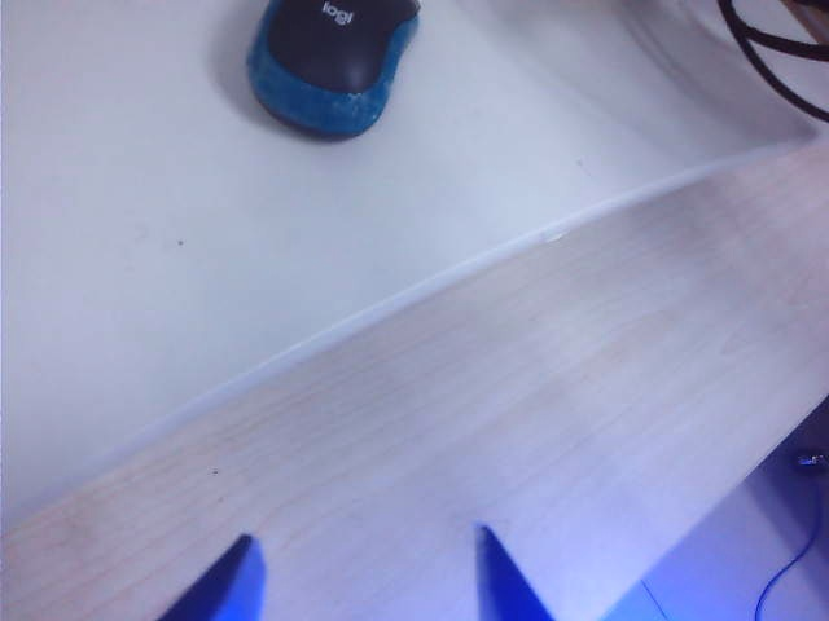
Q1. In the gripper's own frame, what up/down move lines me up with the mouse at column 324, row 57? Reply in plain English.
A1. The up/down offset of the mouse at column 324, row 57 from the tool axis, in the gripper's own frame, is 0.056 m up.

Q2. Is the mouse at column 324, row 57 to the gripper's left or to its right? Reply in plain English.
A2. With respect to the fingers, the mouse at column 324, row 57 is located on the left.

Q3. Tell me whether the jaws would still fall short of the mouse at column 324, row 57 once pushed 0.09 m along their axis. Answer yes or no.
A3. Yes

